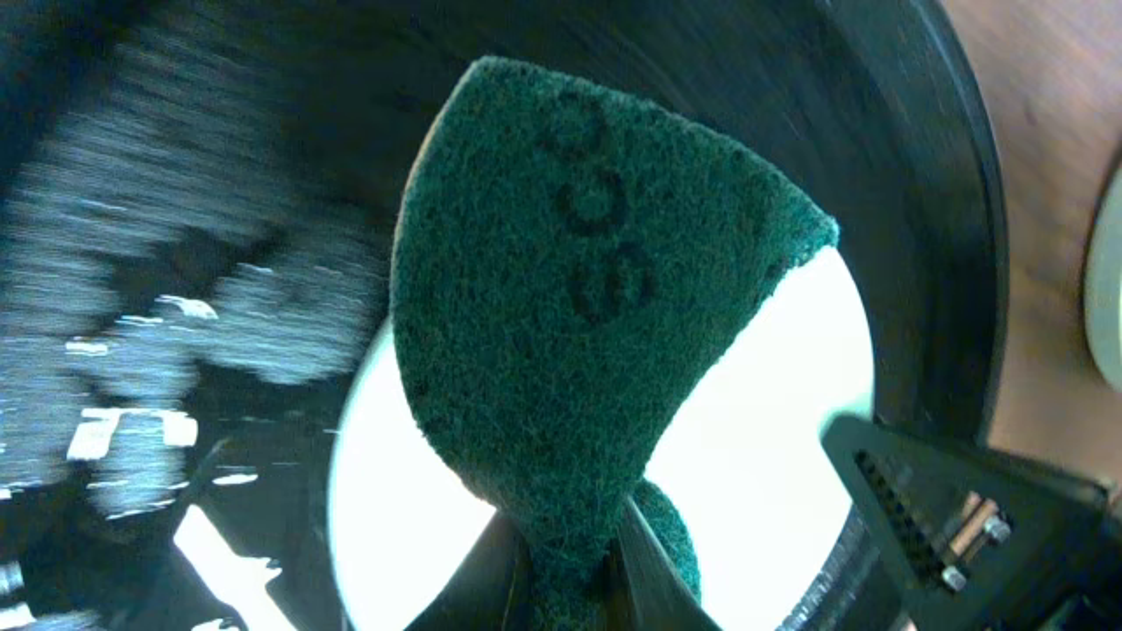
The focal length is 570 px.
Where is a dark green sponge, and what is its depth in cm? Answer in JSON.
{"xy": [605, 233], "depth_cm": 7.3}
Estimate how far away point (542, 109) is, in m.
0.07
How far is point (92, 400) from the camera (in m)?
0.13
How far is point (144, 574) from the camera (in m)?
0.14
